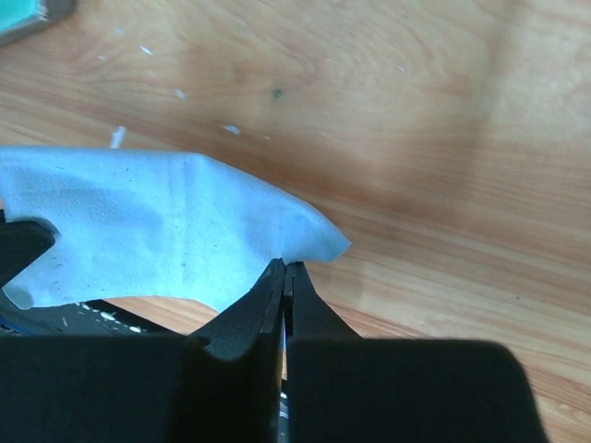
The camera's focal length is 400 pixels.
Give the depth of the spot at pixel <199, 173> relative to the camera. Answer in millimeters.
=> Maybe 144 mm.
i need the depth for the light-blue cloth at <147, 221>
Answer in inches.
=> 6.1 in or so.
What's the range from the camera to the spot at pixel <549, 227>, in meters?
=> That's 0.130 m.
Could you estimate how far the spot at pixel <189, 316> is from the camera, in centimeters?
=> 23.0 cm.
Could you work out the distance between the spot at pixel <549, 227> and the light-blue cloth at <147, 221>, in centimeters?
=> Somewhere around 14.5 cm.
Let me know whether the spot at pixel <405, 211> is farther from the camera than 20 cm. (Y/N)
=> N
